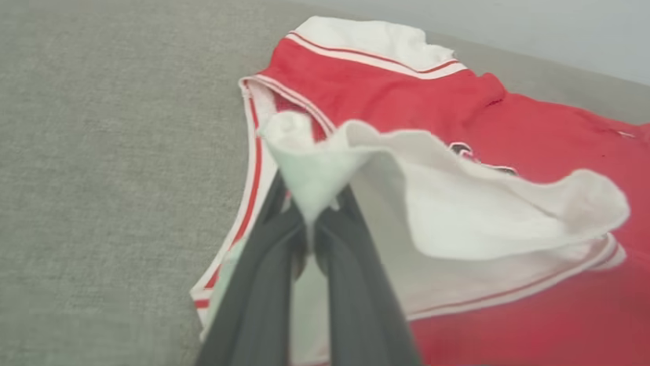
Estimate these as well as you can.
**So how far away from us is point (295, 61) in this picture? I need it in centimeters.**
29.5 centimeters.

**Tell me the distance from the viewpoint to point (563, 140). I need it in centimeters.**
34.1 centimeters.

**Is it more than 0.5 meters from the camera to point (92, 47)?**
No.

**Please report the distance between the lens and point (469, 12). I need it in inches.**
22.8 inches.

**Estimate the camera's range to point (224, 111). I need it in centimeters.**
25.8 centimeters.

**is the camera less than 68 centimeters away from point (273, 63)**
Yes.

